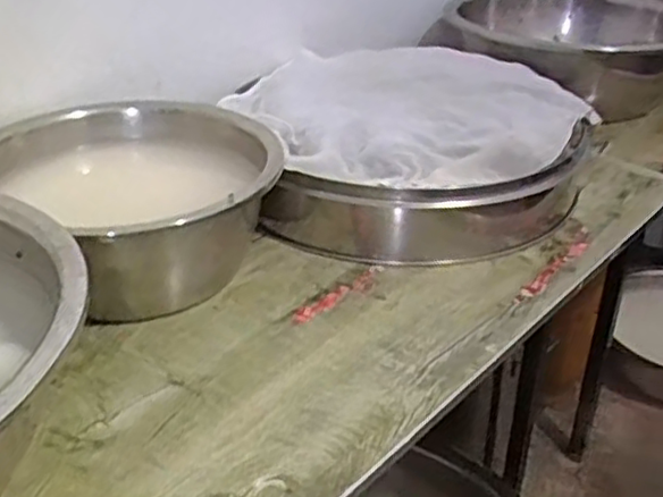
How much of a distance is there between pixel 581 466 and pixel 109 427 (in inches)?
49.05

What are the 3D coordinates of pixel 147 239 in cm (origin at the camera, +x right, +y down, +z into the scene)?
(-18.0, -0.8, 76.5)

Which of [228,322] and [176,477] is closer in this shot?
[176,477]

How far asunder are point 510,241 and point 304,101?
0.33 m

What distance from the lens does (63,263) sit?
657mm

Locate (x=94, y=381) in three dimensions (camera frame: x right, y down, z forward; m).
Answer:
(-0.224, 0.126, 0.744)

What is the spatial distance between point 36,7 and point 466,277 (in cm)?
69.5

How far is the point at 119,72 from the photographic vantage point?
3.729 ft

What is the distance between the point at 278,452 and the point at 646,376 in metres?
1.40

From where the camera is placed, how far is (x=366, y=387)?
0.76 meters

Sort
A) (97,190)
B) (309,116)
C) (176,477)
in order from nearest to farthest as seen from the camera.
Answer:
1. (176,477)
2. (97,190)
3. (309,116)

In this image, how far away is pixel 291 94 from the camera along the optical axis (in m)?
1.05

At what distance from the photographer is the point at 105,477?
652 millimetres

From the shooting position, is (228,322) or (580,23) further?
(580,23)

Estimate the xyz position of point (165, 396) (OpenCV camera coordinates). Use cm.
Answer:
(-15.5, 13.8, 73.2)

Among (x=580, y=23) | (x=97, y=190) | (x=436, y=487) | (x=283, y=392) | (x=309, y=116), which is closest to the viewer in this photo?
(x=283, y=392)

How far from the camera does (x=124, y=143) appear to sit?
3.195 feet

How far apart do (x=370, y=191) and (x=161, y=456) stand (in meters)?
0.40

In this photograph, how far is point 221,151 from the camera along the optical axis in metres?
0.99

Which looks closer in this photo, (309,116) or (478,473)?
(309,116)

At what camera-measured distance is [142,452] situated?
673 mm

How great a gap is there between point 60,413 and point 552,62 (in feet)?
3.31

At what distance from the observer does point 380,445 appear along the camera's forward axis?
69.5cm
